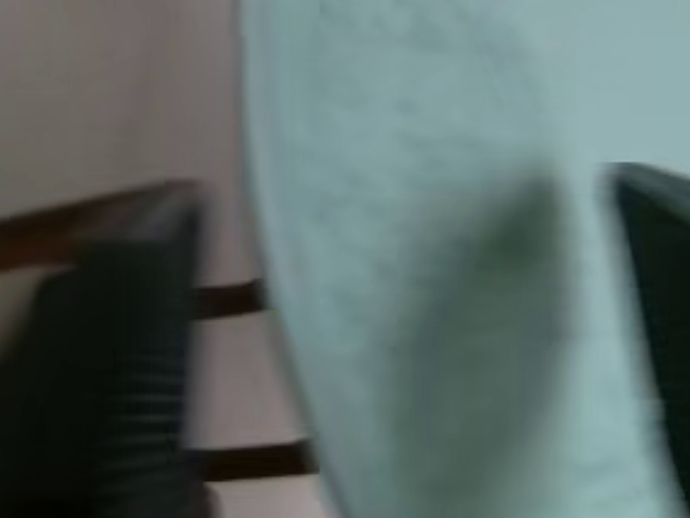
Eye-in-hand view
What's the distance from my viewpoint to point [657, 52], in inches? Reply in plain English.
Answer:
Point [657, 52] is at a depth of 4.9 in.
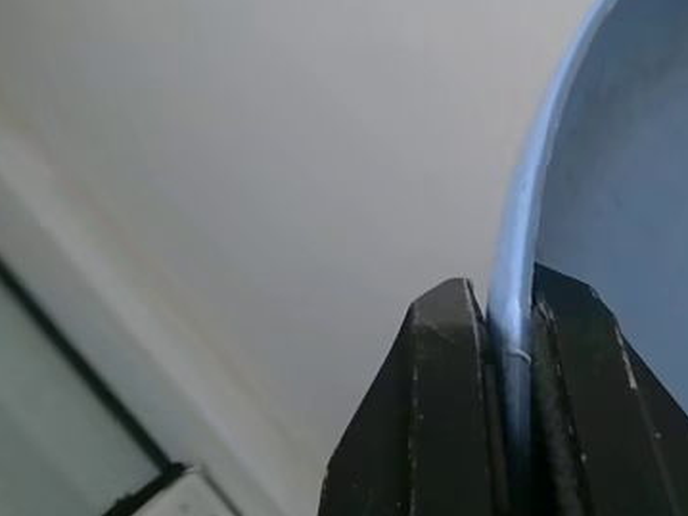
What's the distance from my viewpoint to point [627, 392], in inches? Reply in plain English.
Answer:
Point [627, 392] is at a depth of 2.6 in.
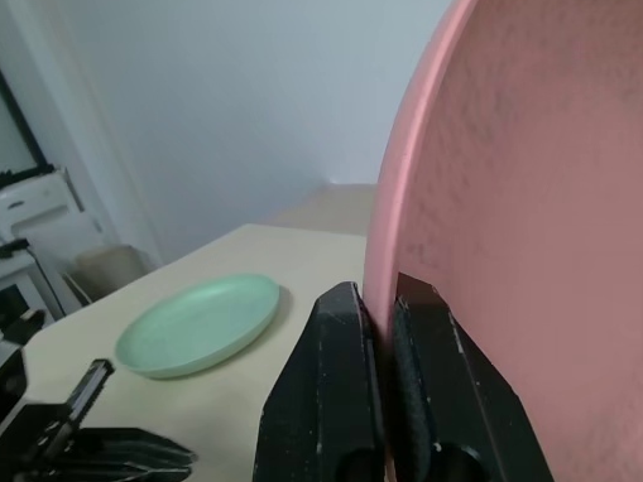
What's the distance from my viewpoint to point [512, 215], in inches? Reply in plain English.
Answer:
Point [512, 215] is at a depth of 4.8 in.
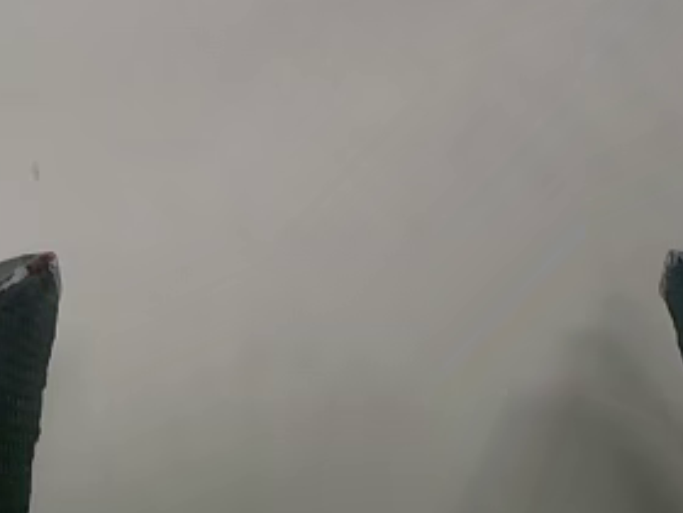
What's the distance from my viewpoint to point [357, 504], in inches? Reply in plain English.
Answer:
Point [357, 504] is at a depth of 4.3 in.
